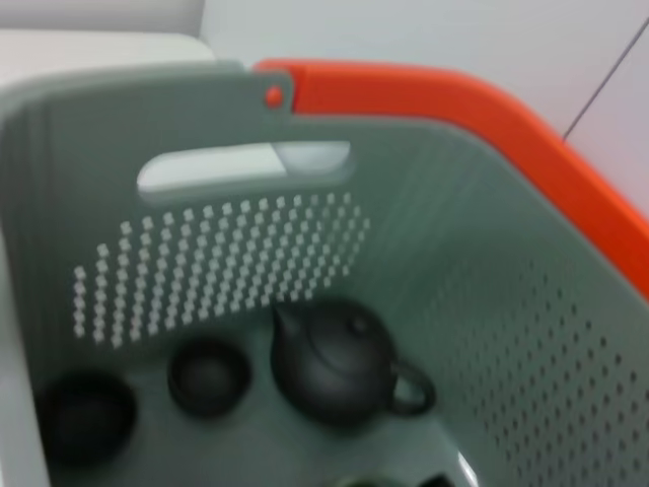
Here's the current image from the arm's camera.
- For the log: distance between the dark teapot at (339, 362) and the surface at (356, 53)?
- around 0.226m
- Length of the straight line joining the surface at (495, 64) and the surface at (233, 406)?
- around 0.245m
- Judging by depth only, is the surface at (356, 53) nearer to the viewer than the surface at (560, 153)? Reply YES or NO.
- NO
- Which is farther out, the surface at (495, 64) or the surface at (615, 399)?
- the surface at (495, 64)
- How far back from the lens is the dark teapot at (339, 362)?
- around 0.349m
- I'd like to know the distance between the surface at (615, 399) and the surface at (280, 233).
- around 0.186m
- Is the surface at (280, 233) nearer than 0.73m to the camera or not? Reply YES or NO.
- YES
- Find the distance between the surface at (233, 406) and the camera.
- around 0.356m
